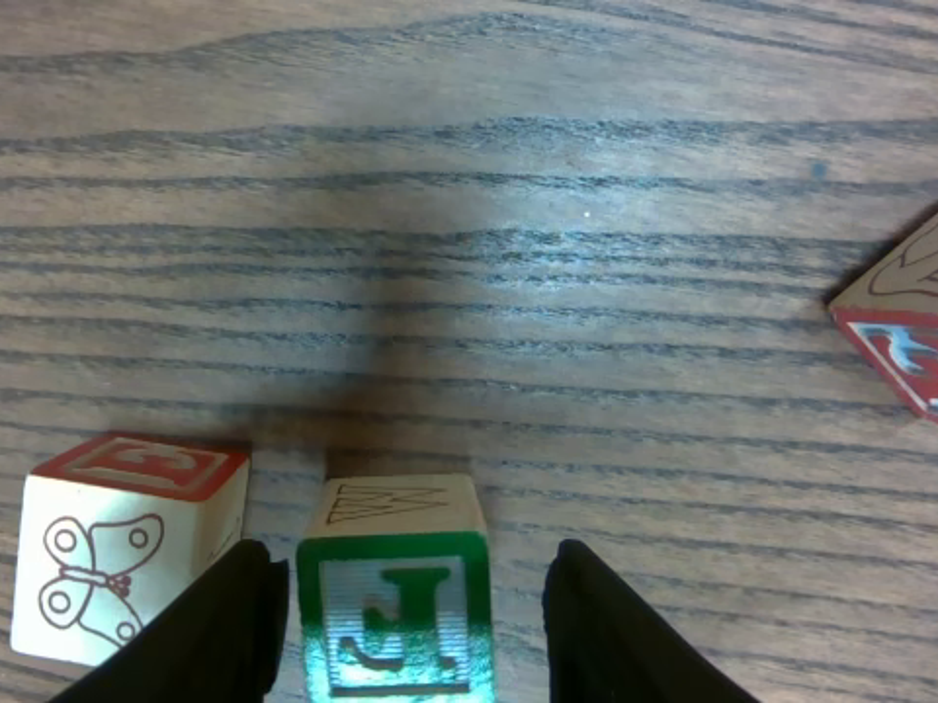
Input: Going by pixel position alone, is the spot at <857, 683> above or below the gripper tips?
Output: below
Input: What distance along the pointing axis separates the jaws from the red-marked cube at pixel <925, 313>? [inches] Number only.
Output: 0.7
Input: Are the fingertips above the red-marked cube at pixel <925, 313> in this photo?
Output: no
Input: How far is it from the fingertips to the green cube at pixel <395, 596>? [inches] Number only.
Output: 0.2
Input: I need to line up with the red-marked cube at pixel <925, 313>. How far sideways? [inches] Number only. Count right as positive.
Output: +3.2
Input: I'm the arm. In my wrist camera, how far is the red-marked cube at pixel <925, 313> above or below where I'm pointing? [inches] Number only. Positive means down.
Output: -1.4
